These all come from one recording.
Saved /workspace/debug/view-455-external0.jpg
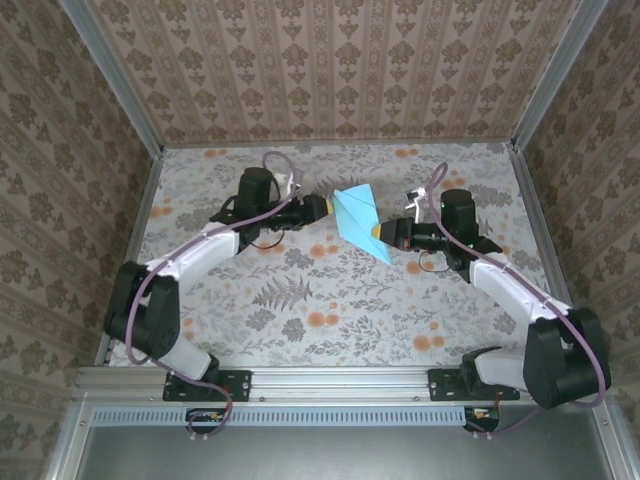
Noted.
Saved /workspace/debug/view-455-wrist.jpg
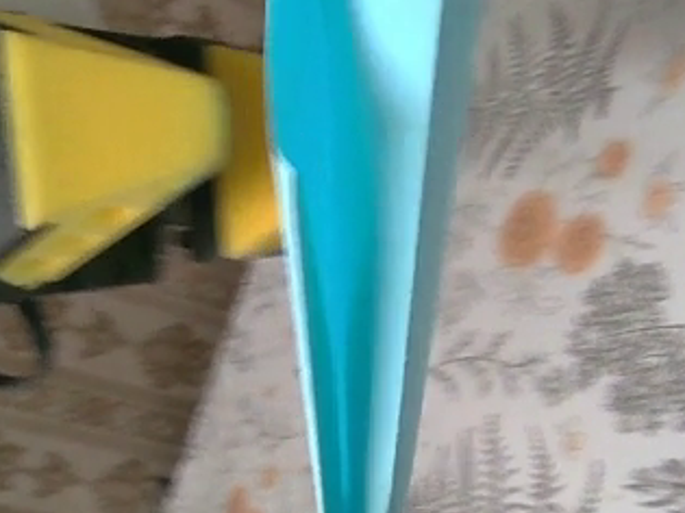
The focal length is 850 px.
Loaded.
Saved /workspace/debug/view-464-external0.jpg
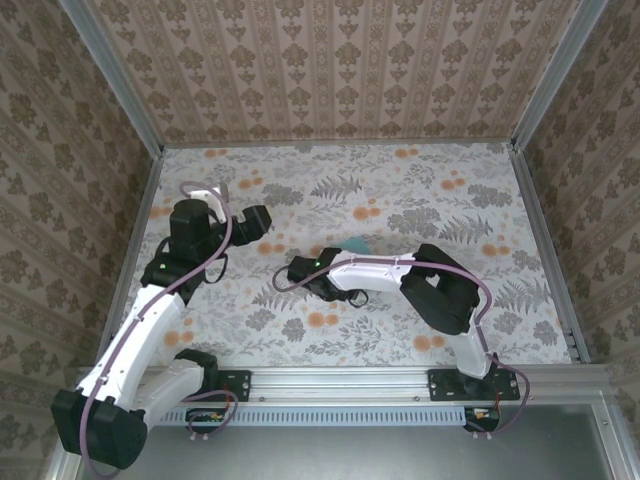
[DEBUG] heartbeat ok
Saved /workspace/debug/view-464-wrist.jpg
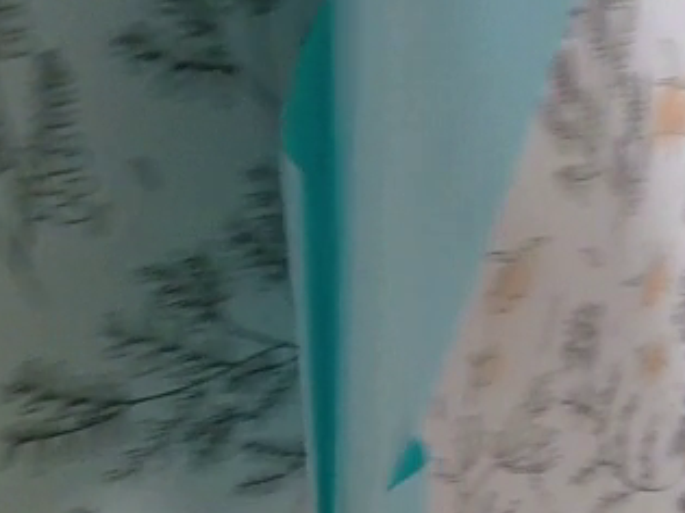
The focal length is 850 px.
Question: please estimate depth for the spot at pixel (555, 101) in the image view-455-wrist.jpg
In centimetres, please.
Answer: roughly 43.4 centimeters

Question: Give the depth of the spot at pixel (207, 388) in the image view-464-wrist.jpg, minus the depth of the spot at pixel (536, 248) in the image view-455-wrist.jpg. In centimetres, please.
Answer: -28.8 centimeters

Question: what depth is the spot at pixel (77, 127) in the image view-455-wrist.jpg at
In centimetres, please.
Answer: roughly 15.3 centimeters

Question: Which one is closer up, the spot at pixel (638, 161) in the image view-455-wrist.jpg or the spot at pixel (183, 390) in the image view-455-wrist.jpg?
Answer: the spot at pixel (638, 161) in the image view-455-wrist.jpg

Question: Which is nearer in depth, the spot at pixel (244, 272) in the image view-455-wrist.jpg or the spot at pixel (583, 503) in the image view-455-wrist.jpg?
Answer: the spot at pixel (583, 503) in the image view-455-wrist.jpg

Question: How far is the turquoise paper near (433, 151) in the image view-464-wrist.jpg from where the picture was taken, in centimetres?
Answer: roughly 14.3 centimeters

